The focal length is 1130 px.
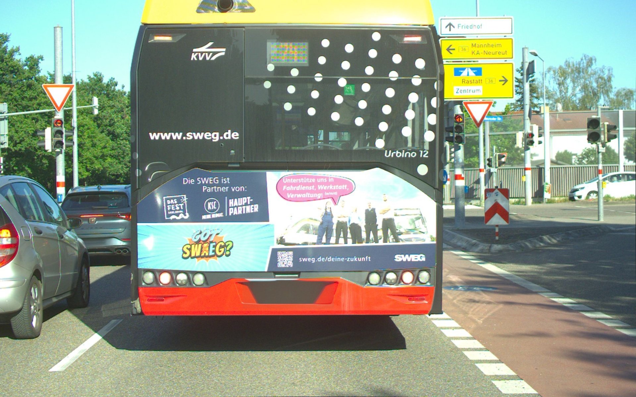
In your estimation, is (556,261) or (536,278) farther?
(556,261)

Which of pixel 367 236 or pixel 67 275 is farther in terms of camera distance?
pixel 67 275

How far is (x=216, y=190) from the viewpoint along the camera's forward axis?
9.06 m

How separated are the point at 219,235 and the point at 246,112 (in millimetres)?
994

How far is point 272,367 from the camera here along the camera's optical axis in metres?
9.19

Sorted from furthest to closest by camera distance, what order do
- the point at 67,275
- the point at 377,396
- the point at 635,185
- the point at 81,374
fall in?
the point at 635,185 > the point at 67,275 > the point at 81,374 > the point at 377,396

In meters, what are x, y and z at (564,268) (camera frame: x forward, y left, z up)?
(18.94, -4.16, -1.23)

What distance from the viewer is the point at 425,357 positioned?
959 centimetres

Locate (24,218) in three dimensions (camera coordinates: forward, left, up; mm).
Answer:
(10609, 2725, -226)

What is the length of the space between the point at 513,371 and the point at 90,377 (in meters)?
3.31

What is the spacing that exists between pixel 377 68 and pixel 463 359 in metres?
2.55

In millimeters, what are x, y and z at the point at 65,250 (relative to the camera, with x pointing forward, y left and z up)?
(11853, 2618, -581)

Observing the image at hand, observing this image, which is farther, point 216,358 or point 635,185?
point 635,185

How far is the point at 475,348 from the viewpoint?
10222 millimetres

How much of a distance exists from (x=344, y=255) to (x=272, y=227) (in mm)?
616

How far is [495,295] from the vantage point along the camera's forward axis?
14.7 meters

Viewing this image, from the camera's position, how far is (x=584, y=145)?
2569 inches

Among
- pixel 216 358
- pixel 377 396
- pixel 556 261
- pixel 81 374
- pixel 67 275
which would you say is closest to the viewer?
pixel 377 396

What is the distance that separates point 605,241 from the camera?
1012 inches

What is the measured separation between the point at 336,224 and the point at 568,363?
2.31 metres

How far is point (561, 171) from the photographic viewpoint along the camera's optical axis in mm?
65514

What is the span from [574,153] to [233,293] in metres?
58.6

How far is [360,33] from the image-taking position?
898 cm
